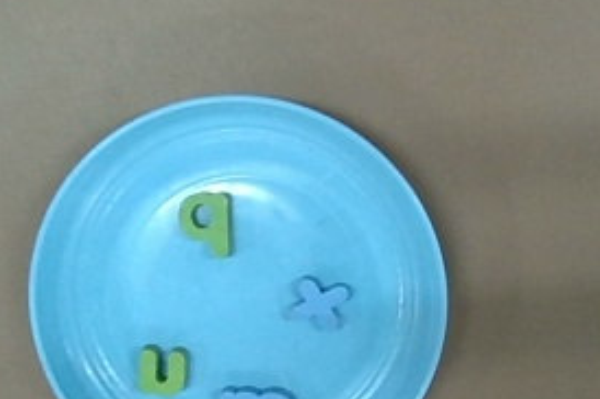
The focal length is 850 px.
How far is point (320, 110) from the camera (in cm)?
41.5
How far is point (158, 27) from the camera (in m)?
0.41
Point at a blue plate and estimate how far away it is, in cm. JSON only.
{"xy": [239, 286], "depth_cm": 42.5}
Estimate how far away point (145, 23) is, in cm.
40.8
